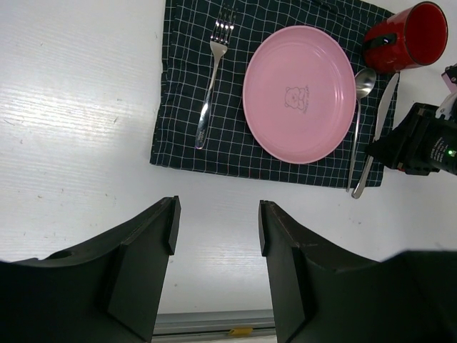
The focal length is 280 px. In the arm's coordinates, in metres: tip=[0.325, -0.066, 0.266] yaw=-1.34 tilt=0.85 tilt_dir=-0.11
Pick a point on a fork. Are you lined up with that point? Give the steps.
Fork: at (219, 50)
Going straight down, the gripper lands at: (159, 169)
Gap right in the image ≈ 0.080 m
Gap up in the image ≈ 0.162 m
Image right, in the arm's axes = (cos(yaw), sin(yaw)) = (cos(-1.34), sin(-1.34)) = (0.229, -0.973)
Image up, in the arm's axes = (-sin(yaw), cos(yaw)) = (0.973, 0.229)
Move = gap right * image right + gap up * image up = 0.080 * (0.229, -0.973) + 0.162 * (0.973, 0.229) = (0.176, -0.041) m
New position = tip + move = (0.325, -0.066) + (0.176, -0.041) = (0.501, -0.107) m
Length of the move = sqrt(0.176^2 + (-0.041)^2) = 0.181 m
Lined up (within 0.02 m)? 0.181 >= 0.02, so no
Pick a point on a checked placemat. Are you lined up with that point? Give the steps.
Checked placemat: at (178, 86)
Going straight down, the gripper lands at: (159, 169)
Gap right in the image ≈ 0.024 m
Gap up in the image ≈ 0.110 m
Image right, in the arm's axes = (cos(yaw), sin(yaw)) = (cos(-1.34), sin(-1.34)) = (0.229, -0.973)
Image up, in the arm's axes = (-sin(yaw), cos(yaw)) = (0.973, 0.229)
Move = gap right * image right + gap up * image up = 0.024 * (0.229, -0.973) + 0.110 * (0.973, 0.229) = (0.113, 0.002) m
New position = tip + move = (0.325, -0.066) + (0.113, 0.002) = (0.438, -0.064) m
Length of the move = sqrt(0.113^2 + 0.002^2) = 0.113 m
Lined up (within 0.02 m)? 0.113 >= 0.02, so no
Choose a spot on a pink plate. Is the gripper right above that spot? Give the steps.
Pink plate: at (298, 93)
Going straight down, the gripper lands at: (159, 169)
Gap right in the image ≈ 0.207 m
Gap up in the image ≈ 0.114 m
Image right, in the arm's axes = (cos(yaw), sin(yaw)) = (cos(-1.34), sin(-1.34)) = (0.229, -0.973)
Image up, in the arm's axes = (-sin(yaw), cos(yaw)) = (0.973, 0.229)
Move = gap right * image right + gap up * image up = 0.207 * (0.229, -0.973) + 0.114 * (0.973, 0.229) = (0.158, -0.175) m
New position = tip + move = (0.325, -0.066) + (0.158, -0.175) = (0.483, -0.241) m
Length of the move = sqrt(0.158^2 + (-0.175)^2) = 0.236 m
Lined up (within 0.02 m)? 0.236 >= 0.02, so no
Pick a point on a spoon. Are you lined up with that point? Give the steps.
Spoon: at (359, 107)
Going straight down, the gripper lands at: (159, 169)
Gap right in the image ≈ 0.327 m
Gap up in the image ≈ 0.098 m
Image right, in the arm's axes = (cos(yaw), sin(yaw)) = (cos(-1.34), sin(-1.34)) = (0.229, -0.973)
Image up, in the arm's axes = (-sin(yaw), cos(yaw)) = (0.973, 0.229)
Move = gap right * image right + gap up * image up = 0.327 * (0.229, -0.973) + 0.098 * (0.973, 0.229) = (0.170, -0.296) m
New position = tip + move = (0.325, -0.066) + (0.170, -0.296) = (0.495, -0.362) m
Length of the move = sqrt(0.170^2 + (-0.296)^2) = 0.341 m
Lined up (within 0.02 m)? 0.341 >= 0.02, so no
